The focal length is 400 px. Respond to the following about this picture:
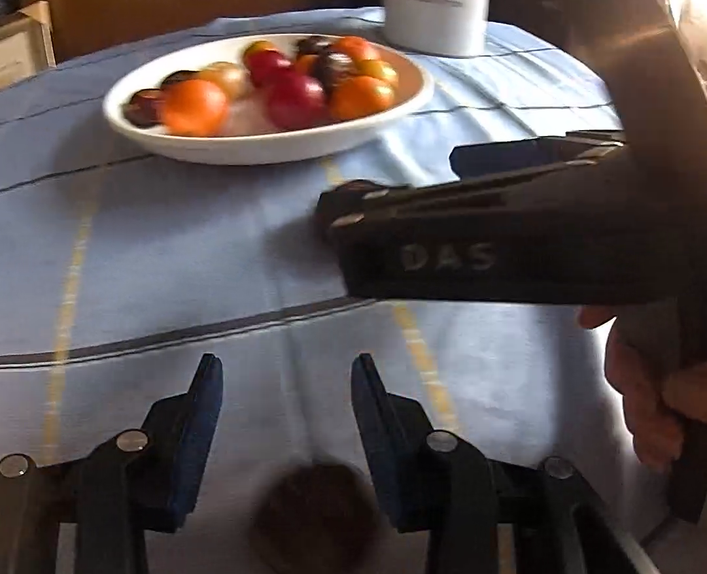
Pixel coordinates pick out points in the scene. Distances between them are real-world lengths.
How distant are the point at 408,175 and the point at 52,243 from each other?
227 millimetres

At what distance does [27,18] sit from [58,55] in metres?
0.164

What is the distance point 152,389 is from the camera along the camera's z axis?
14.3cm

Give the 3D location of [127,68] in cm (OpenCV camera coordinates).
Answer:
(-27.0, -27.2, 38.7)

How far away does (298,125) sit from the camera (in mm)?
251

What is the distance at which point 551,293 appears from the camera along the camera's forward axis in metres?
0.077

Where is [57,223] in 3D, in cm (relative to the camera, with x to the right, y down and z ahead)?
(-18.6, -4.0, 20.3)

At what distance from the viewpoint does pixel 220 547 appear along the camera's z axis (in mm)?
108

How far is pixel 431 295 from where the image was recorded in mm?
93

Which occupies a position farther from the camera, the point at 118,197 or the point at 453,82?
the point at 453,82

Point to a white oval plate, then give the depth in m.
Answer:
(375, 131), 0.231 m

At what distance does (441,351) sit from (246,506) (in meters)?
0.099

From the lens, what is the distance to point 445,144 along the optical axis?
281 mm

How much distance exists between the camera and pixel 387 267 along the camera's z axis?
9.7cm

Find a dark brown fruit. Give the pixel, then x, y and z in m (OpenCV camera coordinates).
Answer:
(314, 517), at (-0.010, 0.078, 0.120)

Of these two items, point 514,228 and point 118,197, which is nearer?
point 514,228

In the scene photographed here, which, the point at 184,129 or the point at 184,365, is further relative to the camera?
the point at 184,129

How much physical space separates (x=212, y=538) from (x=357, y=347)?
9.4 centimetres

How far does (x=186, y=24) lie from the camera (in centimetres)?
89.7
